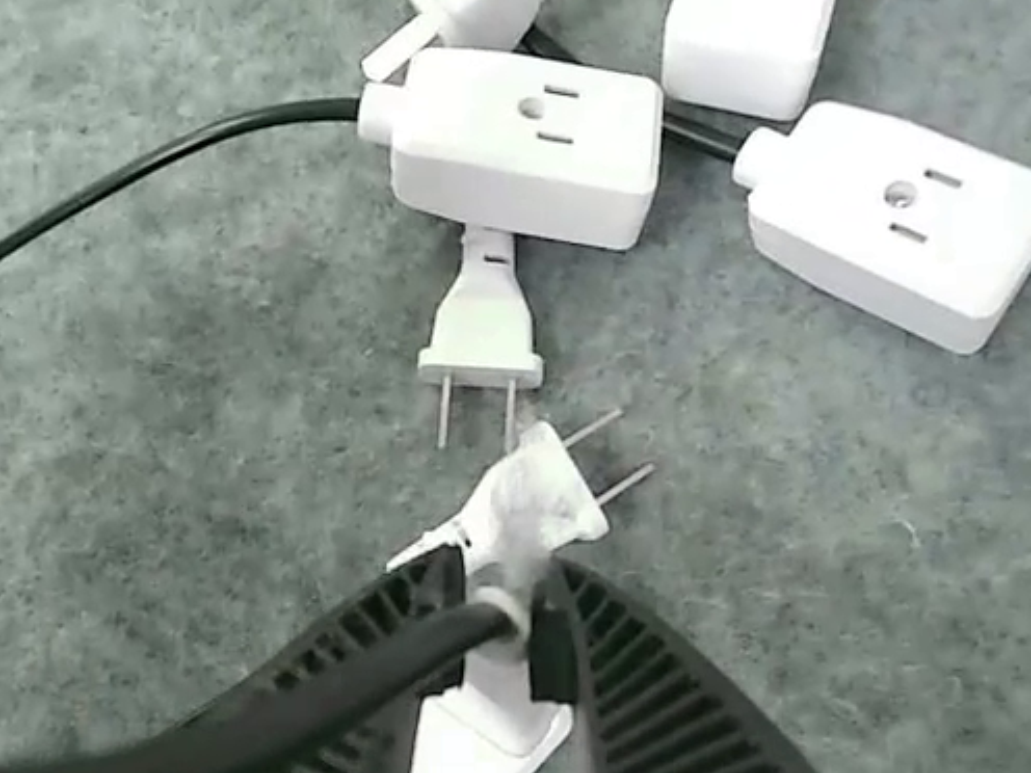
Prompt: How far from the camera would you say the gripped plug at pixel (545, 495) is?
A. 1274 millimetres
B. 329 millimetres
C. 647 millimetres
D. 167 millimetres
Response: D

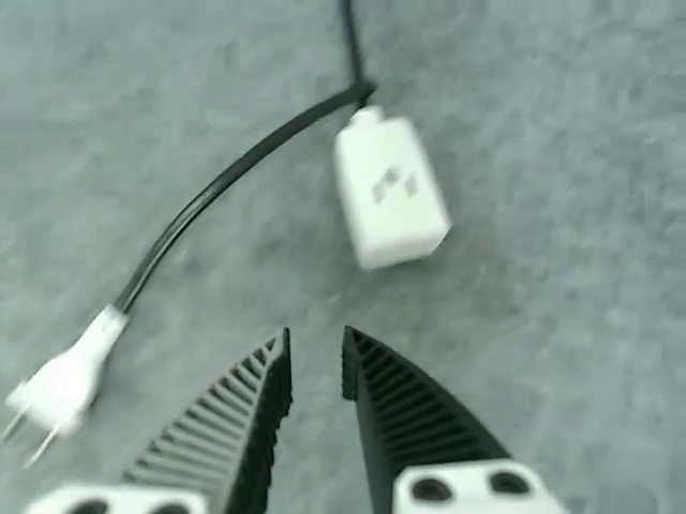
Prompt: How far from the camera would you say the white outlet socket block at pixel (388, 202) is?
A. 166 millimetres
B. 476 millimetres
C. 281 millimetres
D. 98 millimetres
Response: A

